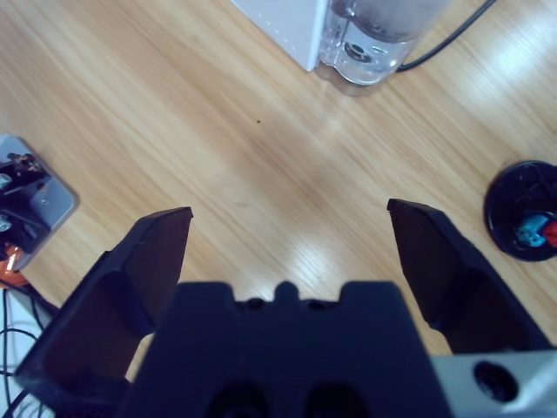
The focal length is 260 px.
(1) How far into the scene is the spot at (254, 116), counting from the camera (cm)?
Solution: 28.1 centimeters
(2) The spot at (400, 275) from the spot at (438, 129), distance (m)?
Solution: 0.165 meters
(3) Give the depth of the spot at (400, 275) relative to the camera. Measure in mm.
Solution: 283 millimeters
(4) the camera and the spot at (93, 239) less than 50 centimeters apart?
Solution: Yes
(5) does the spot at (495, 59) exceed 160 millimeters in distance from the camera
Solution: Yes
